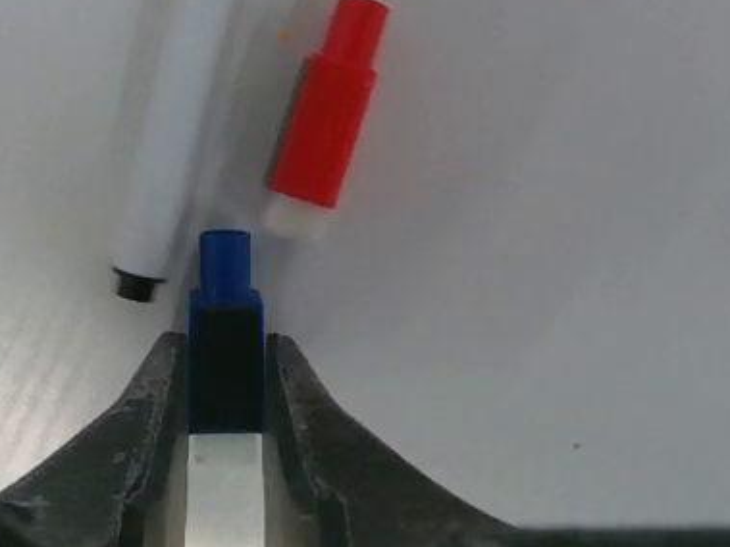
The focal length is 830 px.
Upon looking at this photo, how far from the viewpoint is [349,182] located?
5.91 inches

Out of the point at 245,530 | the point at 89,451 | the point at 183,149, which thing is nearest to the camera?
the point at 89,451

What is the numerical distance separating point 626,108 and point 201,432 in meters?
0.095

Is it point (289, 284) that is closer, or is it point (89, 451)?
point (89, 451)

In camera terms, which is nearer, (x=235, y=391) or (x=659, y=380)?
(x=235, y=391)

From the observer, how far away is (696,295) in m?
0.167

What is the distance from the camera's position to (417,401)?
0.526 feet

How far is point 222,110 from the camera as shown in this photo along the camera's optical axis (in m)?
0.142

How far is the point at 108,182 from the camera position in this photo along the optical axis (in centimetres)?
14.1

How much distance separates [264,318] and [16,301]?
45mm

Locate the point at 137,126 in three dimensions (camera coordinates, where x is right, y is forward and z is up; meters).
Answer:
(-0.040, 0.141, 0.026)

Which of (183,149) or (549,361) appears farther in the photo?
(549,361)

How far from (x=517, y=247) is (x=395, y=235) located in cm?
2.3

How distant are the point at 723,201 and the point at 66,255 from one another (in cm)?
12.1

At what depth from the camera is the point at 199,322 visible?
0.137 metres

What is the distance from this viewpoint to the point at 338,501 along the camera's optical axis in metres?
0.078

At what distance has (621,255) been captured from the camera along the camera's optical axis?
16.3 centimetres

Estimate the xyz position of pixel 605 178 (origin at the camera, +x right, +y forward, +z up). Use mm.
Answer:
(43, 159, 18)

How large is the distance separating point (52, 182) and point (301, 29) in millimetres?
51

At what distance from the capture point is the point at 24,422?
0.480 feet

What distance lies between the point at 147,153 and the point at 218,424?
1.88 inches

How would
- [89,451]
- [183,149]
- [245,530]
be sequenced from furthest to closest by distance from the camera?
1. [245,530]
2. [183,149]
3. [89,451]

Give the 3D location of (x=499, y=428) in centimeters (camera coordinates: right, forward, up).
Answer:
(2.5, 16.5, -2.9)
